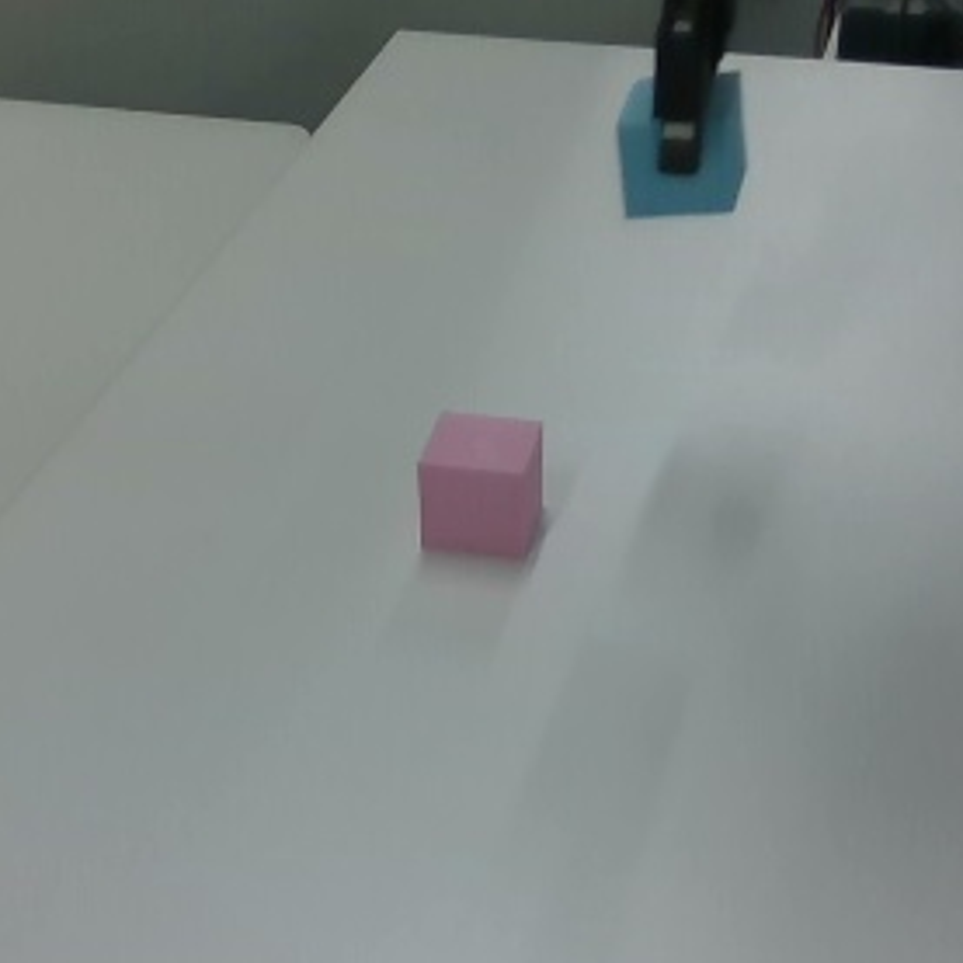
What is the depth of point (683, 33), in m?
1.119
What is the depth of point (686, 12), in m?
1.127
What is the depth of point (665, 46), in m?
1.128
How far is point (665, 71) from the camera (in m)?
1.140
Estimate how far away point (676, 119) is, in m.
1.180
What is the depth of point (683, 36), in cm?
112.0
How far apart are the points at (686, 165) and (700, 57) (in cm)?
8.3
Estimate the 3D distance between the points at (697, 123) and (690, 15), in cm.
7.6
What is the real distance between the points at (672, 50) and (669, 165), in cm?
9.1
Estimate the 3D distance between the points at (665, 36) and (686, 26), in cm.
1.2
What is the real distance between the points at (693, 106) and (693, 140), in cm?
4.3
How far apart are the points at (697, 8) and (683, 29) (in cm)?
2.1
